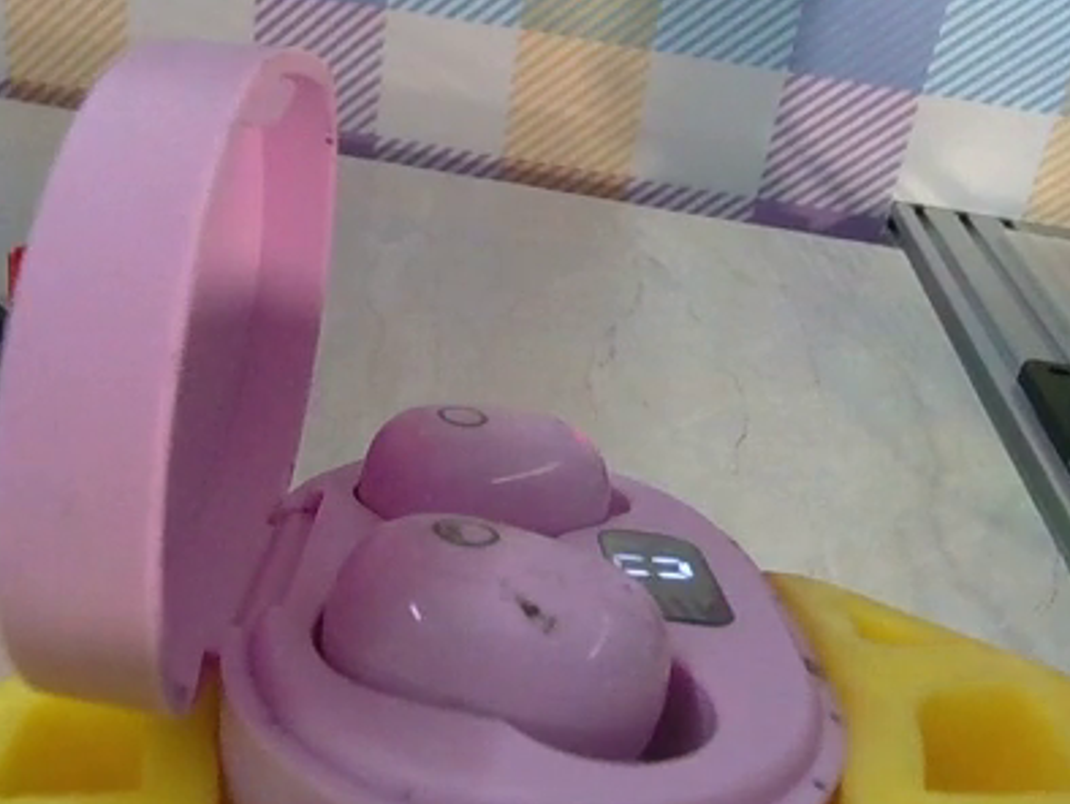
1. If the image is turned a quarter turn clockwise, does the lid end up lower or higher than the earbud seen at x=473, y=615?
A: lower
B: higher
B
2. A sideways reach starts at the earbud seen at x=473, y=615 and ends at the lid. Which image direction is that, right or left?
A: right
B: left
B
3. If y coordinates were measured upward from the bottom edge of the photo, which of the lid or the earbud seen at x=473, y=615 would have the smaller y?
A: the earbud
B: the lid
A
